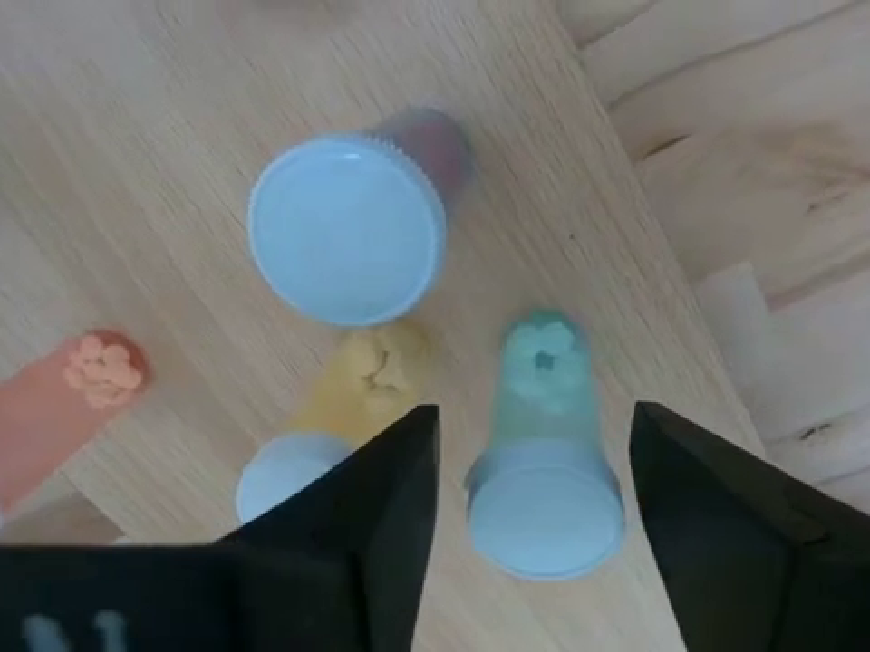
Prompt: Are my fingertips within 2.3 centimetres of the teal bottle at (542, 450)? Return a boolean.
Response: True

